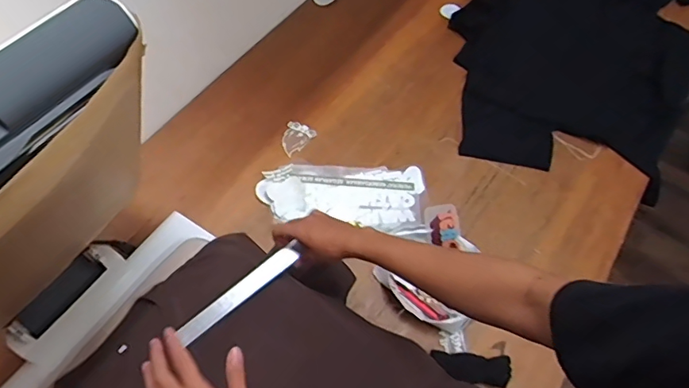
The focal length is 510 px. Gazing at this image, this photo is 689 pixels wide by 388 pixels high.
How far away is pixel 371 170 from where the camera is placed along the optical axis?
1.018 m

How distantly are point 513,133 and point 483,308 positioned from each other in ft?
2.107

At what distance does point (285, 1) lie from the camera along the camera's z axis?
1208 mm

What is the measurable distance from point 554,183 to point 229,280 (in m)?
0.694

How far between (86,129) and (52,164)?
46mm

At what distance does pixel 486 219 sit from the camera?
3.345 ft

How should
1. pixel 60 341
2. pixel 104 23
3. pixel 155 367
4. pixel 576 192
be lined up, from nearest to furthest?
1. pixel 104 23
2. pixel 155 367
3. pixel 60 341
4. pixel 576 192

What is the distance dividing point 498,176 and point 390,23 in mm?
534

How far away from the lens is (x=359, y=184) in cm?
100.7

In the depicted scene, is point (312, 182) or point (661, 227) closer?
point (312, 182)

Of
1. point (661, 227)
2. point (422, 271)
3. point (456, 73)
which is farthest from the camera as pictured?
point (661, 227)

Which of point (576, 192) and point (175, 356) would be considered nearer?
point (175, 356)

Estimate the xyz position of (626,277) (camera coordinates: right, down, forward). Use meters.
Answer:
(1.016, 0.299, 1.823)

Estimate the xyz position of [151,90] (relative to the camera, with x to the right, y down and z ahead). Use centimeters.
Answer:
(-37.4, -20.0, 97.9)

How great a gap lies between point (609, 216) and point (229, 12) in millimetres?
901

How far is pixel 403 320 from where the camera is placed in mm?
873

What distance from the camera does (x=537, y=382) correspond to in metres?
0.819

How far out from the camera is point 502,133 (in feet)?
3.728

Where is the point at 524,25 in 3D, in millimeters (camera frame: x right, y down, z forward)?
(410, -382, 1153)

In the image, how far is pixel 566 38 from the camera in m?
1.072

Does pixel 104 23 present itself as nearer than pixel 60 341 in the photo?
Yes

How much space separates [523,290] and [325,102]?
0.703 metres

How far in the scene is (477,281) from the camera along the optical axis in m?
0.580
